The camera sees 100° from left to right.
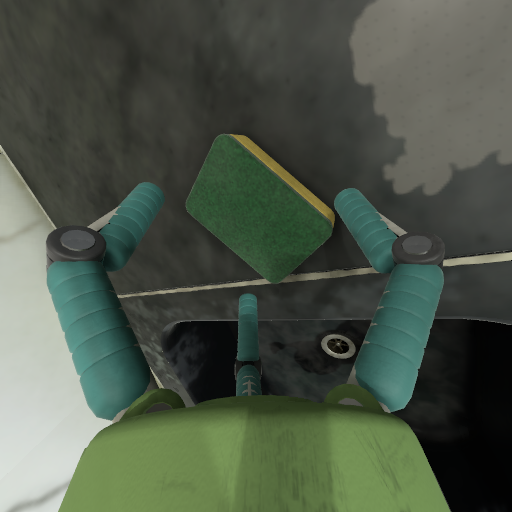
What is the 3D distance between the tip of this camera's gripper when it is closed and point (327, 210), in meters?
0.059

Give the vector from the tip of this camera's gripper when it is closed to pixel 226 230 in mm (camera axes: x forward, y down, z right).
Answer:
(29, -9, -18)

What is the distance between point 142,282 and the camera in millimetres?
282

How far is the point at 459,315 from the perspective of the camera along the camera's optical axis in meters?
0.156

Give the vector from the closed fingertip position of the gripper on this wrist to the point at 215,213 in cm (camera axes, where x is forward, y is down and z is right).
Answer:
(2.6, -2.1, -2.6)

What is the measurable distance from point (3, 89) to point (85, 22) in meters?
0.146

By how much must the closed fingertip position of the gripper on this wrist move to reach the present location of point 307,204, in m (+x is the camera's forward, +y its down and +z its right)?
(0.000, -0.022, 0.035)

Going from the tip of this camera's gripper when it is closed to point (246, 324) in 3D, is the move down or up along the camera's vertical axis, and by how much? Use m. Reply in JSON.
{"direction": "down", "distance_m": 0.056}

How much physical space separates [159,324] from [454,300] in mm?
333

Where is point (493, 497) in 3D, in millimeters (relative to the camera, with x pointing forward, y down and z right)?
(329, 372, 366)

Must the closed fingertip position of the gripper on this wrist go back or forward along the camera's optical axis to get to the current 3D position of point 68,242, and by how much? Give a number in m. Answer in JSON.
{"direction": "back", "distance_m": 0.069}

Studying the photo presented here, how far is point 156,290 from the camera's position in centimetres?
28.0

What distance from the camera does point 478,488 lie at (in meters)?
0.349

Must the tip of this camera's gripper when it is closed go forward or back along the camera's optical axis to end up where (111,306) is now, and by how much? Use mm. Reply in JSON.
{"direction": "back", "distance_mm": 71}

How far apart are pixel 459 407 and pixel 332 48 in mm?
588

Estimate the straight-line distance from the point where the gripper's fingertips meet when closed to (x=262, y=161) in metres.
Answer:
0.052

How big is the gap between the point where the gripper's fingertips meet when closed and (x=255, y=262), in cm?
3.6

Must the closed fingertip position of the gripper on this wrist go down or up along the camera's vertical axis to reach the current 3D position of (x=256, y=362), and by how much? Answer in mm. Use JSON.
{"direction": "down", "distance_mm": 76}

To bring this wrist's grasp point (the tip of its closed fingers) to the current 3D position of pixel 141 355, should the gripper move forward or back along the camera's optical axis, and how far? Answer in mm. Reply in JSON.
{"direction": "back", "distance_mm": 73}

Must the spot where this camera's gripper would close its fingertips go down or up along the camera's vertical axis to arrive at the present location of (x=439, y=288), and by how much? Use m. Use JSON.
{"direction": "down", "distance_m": 0.019}
